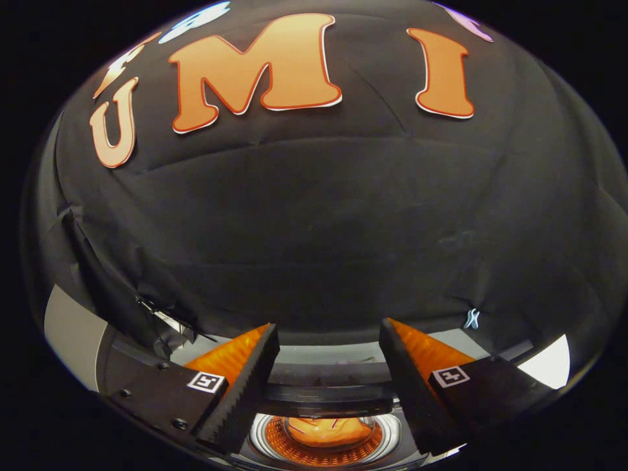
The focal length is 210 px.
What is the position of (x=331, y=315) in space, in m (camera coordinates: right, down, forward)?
(0.066, 0.369, 0.790)

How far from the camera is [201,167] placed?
44.4 cm

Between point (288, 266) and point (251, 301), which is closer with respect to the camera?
point (288, 266)

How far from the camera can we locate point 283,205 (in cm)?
50.9

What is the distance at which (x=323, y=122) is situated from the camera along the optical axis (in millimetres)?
379

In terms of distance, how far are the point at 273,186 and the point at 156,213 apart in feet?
1.374

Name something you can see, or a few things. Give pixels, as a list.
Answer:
- clothes [328, 430]
- lid [328, 399]

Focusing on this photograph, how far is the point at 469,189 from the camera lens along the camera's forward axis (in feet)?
1.477

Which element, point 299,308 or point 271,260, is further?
point 299,308

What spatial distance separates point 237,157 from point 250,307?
0.644 metres

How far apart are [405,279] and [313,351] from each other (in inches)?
24.69

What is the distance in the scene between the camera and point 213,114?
0.357 metres

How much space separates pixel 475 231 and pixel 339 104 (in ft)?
1.924

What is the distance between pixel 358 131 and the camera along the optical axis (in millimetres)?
389

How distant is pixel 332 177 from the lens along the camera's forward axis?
46.1 cm

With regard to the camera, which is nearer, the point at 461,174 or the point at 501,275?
the point at 461,174

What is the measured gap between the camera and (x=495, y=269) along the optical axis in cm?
63.2

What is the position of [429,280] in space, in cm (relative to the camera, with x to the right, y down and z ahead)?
(41.9, 18.7, 67.0)
